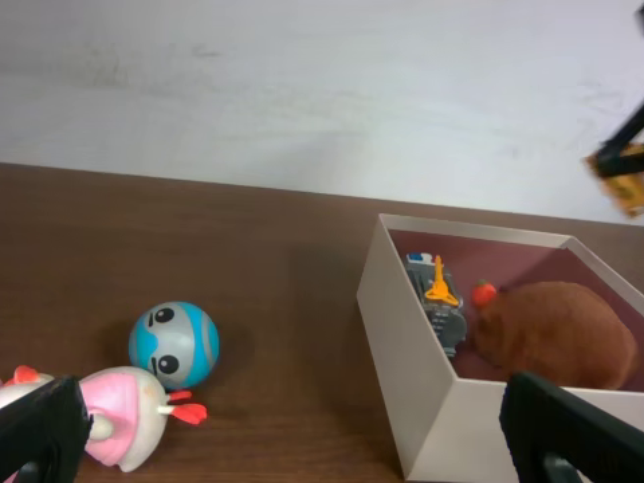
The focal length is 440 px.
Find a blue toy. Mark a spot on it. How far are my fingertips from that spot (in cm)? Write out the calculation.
Where the fingertips would meet: pixel (295, 396), depth ≈ 9.5 cm
Blue toy: pixel (173, 344), depth ≈ 27.0 cm
Forward = object depth - fingertip depth = 27.0 - 9.5 = 17.5 cm
Right of the fingertips ≈ -7.7 cm
Down from the fingertips ≈ 2.9 cm
Distance = √(forward² + right² + down²) = √(17.5² + (-7.7)² + 2.9²) = 19.3 cm
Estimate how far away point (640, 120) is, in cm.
25.2
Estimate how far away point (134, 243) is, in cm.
45.4
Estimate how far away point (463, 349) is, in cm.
38.1
